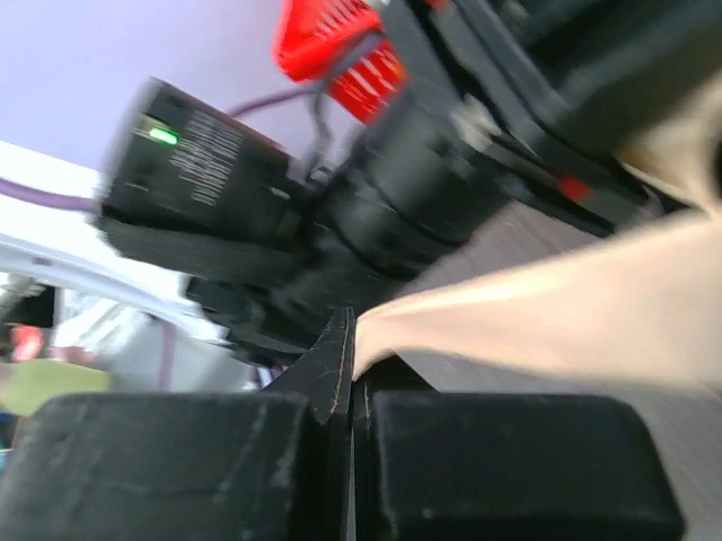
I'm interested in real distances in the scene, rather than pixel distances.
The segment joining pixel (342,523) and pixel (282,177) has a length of 4.5 in.
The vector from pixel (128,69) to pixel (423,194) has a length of 21.1 in.
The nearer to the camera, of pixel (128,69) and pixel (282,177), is pixel (282,177).
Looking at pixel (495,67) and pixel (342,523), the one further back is pixel (495,67).
